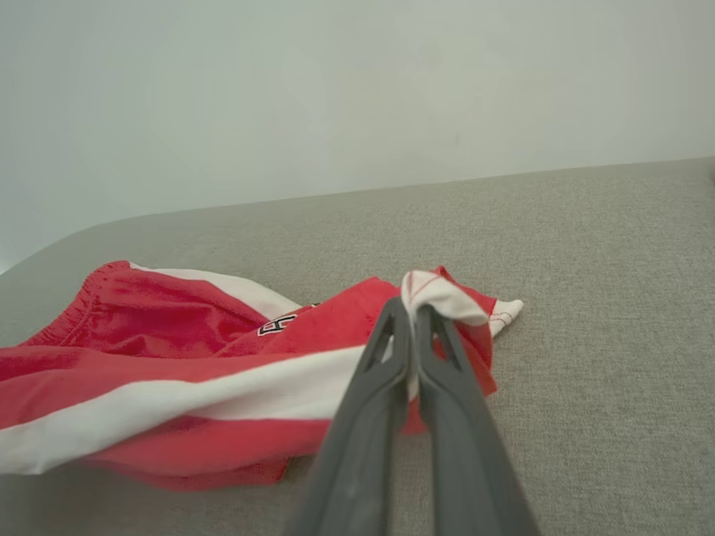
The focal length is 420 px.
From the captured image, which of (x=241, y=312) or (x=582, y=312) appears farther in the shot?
(x=241, y=312)

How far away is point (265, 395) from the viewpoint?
135 mm

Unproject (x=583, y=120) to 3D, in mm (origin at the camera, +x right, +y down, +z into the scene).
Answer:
(292, -193, 505)

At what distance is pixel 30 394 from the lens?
182mm

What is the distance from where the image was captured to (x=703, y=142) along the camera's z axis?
46.3cm

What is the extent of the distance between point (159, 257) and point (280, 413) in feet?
1.112

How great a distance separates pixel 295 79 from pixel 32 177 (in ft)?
2.033

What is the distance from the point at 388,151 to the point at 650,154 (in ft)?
1.177

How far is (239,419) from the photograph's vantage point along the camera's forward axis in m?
0.137

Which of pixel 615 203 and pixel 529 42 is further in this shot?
pixel 529 42

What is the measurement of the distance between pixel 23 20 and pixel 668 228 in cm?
94.4

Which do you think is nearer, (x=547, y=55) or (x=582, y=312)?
(x=582, y=312)

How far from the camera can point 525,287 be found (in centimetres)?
24.0

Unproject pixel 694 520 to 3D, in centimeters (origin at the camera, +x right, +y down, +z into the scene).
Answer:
(11.7, 8.9, 11.9)

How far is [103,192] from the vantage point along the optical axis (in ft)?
2.823

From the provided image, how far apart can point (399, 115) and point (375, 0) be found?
0.449 ft

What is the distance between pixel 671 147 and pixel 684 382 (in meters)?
0.462

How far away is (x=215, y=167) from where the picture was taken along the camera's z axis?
744 mm

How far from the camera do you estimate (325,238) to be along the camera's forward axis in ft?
1.210

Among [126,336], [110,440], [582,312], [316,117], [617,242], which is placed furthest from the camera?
[316,117]

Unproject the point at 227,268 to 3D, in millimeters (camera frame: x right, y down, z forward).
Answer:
(-105, 1, 365)

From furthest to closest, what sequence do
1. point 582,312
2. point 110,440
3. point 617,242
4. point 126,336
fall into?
point 126,336, point 617,242, point 582,312, point 110,440

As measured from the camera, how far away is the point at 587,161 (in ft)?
1.724
